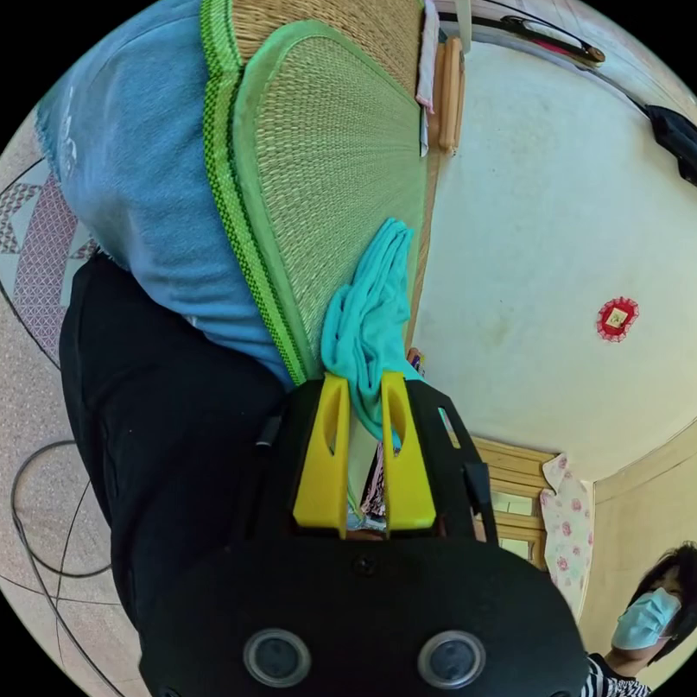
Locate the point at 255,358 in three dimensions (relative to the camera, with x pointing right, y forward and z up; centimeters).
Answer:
(-10.8, 27.4, -1.0)

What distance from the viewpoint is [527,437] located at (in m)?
2.440

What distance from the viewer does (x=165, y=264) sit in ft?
0.551

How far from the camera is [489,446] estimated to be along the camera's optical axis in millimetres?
2666

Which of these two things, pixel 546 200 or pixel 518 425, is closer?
pixel 546 200

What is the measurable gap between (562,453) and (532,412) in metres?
1.153

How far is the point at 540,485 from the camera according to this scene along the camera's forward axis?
85.08 inches

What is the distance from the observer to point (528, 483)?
2.226 m

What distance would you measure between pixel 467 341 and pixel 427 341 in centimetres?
37.3

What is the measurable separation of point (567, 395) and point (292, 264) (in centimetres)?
280.7

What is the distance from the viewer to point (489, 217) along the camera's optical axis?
1.312 meters

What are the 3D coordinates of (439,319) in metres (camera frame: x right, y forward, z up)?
(0.764, 1.990, 0.256)

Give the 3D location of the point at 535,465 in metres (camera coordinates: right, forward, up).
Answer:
(2.451, 2.355, -1.470)

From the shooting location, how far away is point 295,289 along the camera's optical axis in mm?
235

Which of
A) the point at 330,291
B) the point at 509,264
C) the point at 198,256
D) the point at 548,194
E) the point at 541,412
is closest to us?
the point at 198,256

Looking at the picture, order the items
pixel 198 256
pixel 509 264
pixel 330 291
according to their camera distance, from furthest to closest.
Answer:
pixel 509 264
pixel 330 291
pixel 198 256

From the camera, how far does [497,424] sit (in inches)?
98.97

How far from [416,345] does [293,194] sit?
2185 millimetres

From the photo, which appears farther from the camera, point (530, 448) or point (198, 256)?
point (530, 448)

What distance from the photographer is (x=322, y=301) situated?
309 mm

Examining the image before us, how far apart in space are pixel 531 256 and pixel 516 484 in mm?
2626

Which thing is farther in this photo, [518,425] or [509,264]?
[518,425]

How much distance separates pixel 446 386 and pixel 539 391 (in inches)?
39.02
